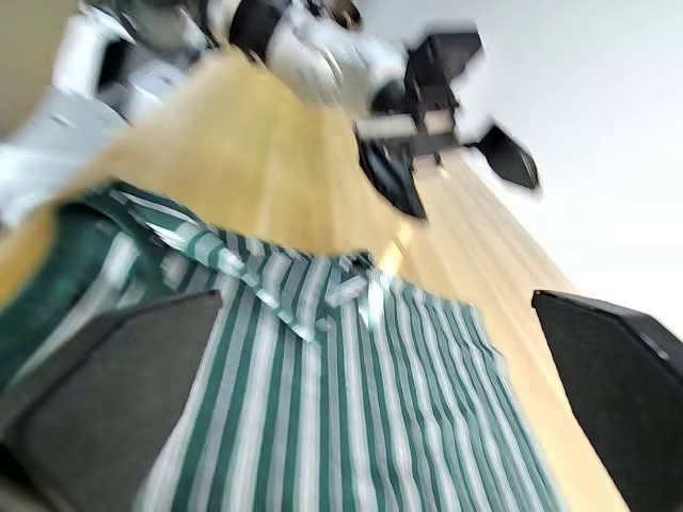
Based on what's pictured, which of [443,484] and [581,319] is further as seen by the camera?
[443,484]

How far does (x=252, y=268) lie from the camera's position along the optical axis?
0.281 meters

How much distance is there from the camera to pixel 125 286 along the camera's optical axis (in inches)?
8.11

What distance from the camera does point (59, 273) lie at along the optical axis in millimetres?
188

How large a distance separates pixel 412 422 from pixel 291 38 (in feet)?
1.143

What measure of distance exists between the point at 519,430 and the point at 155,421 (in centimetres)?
36.1

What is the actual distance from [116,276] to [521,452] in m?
0.369

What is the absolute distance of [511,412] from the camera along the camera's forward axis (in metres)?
0.344

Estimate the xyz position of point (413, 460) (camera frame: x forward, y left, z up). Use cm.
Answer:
(23.6, -4.5, -13.5)

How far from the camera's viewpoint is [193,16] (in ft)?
1.044

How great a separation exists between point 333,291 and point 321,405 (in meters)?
0.119

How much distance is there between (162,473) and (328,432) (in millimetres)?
97

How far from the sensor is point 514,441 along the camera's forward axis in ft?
1.034

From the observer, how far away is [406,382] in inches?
11.33

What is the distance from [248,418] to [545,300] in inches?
6.89

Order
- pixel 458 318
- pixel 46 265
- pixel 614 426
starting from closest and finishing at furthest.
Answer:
pixel 614 426, pixel 46 265, pixel 458 318

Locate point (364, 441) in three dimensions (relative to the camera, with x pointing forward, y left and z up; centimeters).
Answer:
(22.6, -0.9, -11.6)

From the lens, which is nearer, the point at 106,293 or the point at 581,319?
the point at 581,319

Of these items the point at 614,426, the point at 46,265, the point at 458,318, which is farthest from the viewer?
the point at 458,318

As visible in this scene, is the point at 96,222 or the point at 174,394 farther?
the point at 96,222

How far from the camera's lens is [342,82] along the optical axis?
0.950 ft

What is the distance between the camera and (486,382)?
1.170 feet

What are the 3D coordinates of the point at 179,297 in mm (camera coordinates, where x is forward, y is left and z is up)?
(79, 42, -6)
